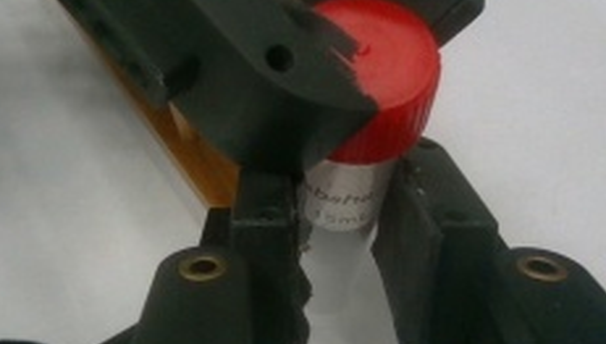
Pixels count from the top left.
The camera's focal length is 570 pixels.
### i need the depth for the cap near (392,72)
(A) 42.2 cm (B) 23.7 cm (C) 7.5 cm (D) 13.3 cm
C

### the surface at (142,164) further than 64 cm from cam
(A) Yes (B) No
B

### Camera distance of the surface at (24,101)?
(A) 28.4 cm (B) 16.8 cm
A

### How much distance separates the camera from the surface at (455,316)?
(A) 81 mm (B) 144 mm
A

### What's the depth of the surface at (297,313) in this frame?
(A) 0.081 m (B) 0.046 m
A

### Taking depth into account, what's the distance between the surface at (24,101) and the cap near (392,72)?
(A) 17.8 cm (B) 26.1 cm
B

